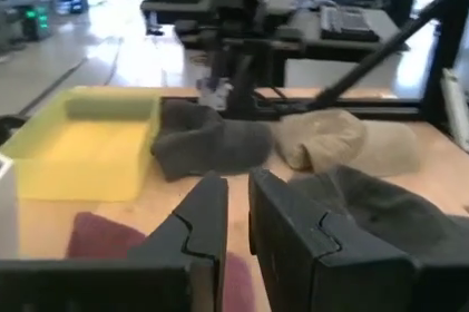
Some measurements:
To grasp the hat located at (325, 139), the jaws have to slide right.
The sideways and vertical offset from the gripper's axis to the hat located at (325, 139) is 16.9 cm right and 15.7 cm down.
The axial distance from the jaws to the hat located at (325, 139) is 38.5 cm.
